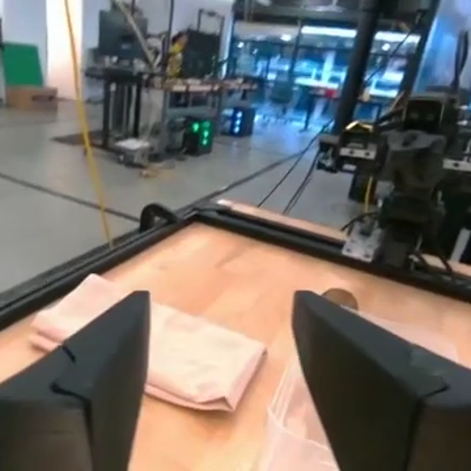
- How far forward, along the gripper's axis, is the pinkish-beige cloth seen at x=204, y=359 from the tips of the jaws (inches)? Round it. Answer in a sentence.
- The pinkish-beige cloth seen at x=204, y=359 lies ahead of the gripper tips, along the gripper axis, by 10 inches.
- Homework: given the wrist camera view, must the robot's hand move up or down to point directly at the pinkish-beige cloth seen at x=204, y=359? Answer in a sentence.
- For the fingers to point right at the pinkish-beige cloth seen at x=204, y=359, the wrist-cam view says move down.
